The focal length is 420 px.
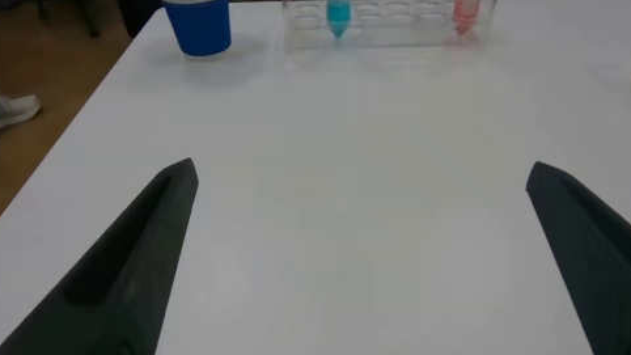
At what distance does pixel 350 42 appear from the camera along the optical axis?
1.679 feet

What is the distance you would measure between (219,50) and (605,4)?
53.6cm

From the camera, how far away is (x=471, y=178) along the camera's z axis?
1.080 ft

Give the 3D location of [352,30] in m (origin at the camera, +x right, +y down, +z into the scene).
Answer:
(0.046, -0.176, 0.513)

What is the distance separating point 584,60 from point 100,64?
2.17m

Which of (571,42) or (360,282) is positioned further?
(571,42)

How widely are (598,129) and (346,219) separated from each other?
0.829 ft

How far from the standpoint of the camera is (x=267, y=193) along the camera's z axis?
32.6 cm

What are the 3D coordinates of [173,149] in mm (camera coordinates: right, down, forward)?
(-123, -24, 371)

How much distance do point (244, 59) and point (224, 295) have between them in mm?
313

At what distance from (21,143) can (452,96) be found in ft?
5.75

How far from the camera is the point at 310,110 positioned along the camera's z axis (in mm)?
410

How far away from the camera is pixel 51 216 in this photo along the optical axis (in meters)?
0.32

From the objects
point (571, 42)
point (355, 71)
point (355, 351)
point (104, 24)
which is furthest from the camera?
point (104, 24)

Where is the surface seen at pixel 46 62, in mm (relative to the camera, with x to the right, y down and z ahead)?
(-1337, -572, 2152)

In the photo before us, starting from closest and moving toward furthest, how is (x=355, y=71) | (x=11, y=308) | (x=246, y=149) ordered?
(x=11, y=308)
(x=246, y=149)
(x=355, y=71)

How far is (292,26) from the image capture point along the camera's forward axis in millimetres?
515

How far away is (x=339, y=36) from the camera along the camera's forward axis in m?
0.50

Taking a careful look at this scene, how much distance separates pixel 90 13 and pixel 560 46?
9.252ft

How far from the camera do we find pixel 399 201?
31.4 centimetres

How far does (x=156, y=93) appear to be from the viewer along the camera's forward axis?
0.44 metres

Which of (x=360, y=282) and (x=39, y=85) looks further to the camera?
(x=39, y=85)

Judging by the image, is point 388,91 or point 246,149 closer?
point 246,149
